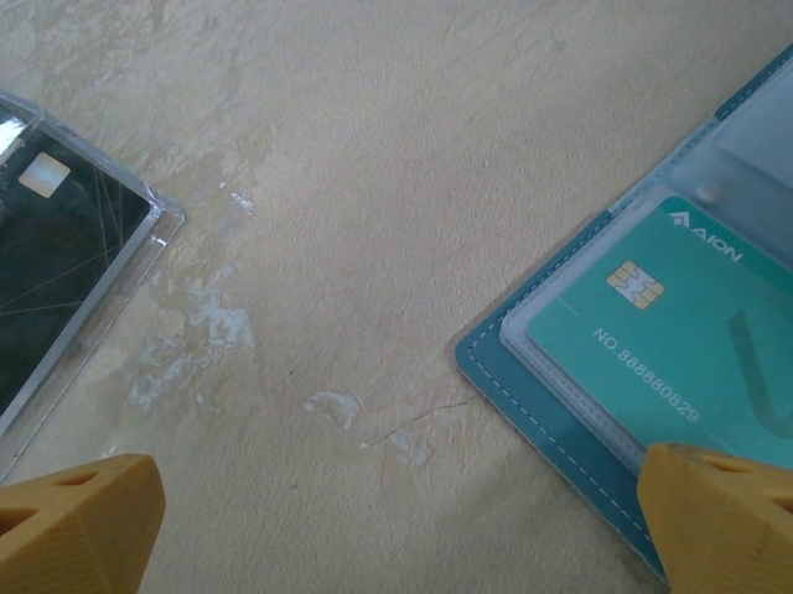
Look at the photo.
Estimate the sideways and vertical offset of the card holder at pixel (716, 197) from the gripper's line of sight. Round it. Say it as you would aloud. right three inches and up two inches
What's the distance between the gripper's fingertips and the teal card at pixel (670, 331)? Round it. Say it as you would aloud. three inches
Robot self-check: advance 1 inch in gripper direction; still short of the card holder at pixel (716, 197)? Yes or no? yes
